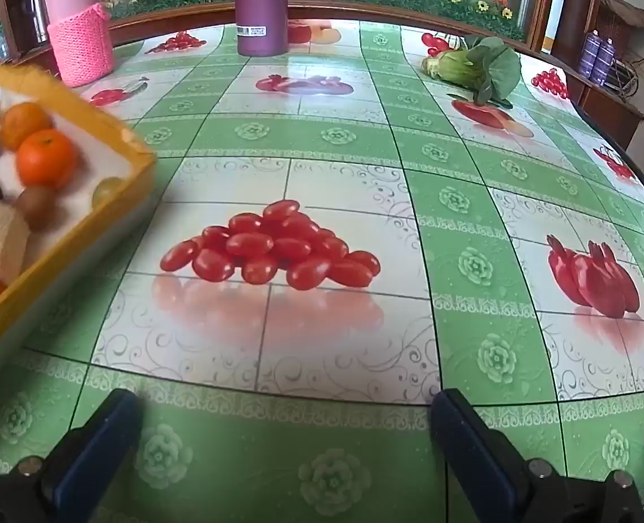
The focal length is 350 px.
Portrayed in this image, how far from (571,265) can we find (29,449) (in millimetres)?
280

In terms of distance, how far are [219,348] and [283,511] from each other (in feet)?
0.203

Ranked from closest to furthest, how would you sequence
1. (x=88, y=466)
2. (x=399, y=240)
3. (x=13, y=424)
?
(x=88, y=466), (x=13, y=424), (x=399, y=240)

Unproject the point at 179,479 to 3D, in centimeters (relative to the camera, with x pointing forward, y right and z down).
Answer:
(8.7, -4.3, 6.8)

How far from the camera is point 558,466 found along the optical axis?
0.315 ft

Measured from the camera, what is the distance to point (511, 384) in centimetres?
11.9

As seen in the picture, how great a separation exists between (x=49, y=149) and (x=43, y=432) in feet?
0.448

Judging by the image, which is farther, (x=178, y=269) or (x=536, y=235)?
(x=536, y=235)

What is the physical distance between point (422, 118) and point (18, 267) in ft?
0.959

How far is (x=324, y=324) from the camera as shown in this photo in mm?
130

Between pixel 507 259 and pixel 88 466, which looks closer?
pixel 88 466

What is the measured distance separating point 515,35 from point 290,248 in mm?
1406

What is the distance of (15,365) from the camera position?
100 millimetres

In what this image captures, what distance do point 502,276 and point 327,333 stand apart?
9.5cm

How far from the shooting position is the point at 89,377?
104 millimetres

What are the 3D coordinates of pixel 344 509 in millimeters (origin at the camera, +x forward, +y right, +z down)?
(87, 9, 75)

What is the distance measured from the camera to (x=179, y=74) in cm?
31.7

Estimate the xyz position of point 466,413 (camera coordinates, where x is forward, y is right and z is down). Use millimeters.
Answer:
(91, 45, 44)

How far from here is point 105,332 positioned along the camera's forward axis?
0.118 meters

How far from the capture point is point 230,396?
0.356 feet

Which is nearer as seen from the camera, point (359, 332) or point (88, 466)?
point (88, 466)

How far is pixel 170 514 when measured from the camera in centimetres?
7.8

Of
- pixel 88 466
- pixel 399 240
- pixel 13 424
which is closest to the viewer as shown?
pixel 88 466
